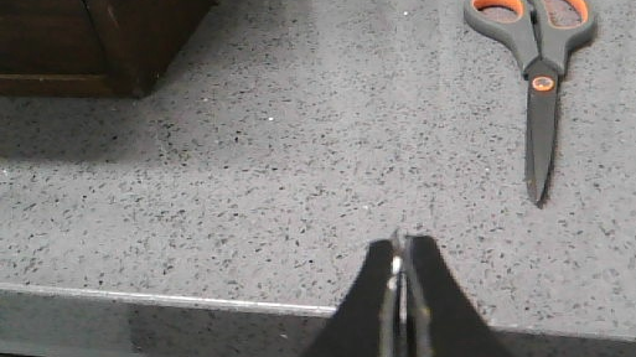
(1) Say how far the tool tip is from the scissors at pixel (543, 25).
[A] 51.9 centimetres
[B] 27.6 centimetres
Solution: [B]
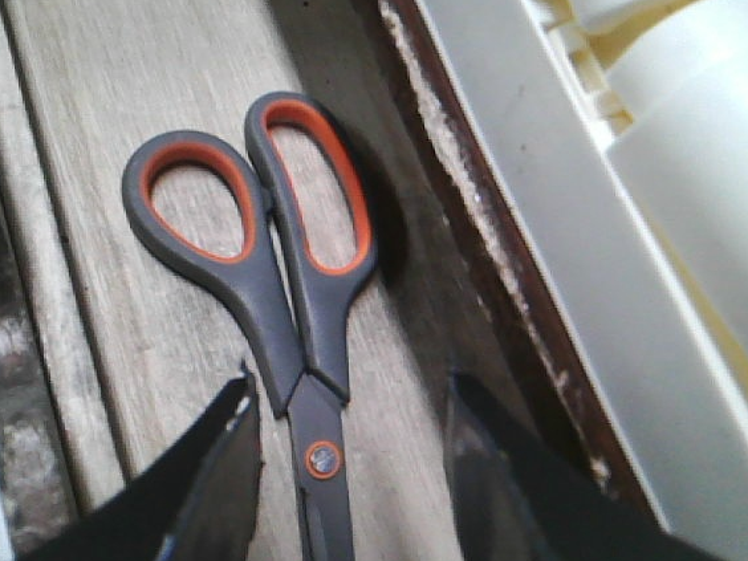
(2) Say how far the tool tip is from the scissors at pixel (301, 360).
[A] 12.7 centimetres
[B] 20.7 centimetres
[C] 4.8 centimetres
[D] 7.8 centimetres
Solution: [D]
